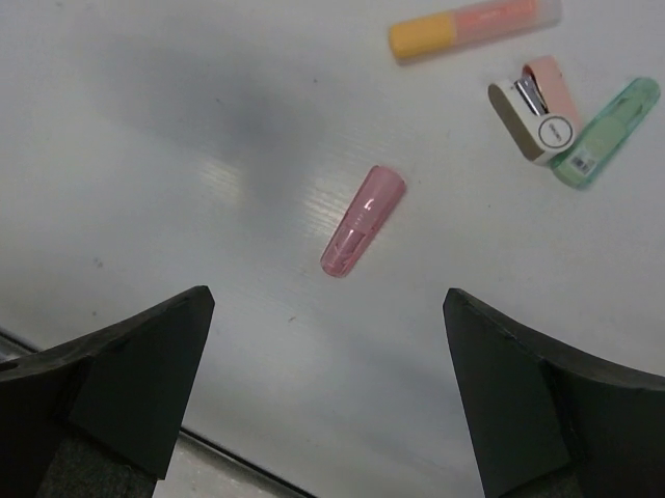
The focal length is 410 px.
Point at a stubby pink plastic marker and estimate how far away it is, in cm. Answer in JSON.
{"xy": [381, 191], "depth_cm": 28.5}
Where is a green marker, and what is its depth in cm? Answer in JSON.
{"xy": [578, 166], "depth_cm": 26.5}
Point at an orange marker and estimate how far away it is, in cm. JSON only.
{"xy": [488, 20], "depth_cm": 27.7}
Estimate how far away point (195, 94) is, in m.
0.32
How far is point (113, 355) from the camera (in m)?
0.09
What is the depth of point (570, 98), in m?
0.26
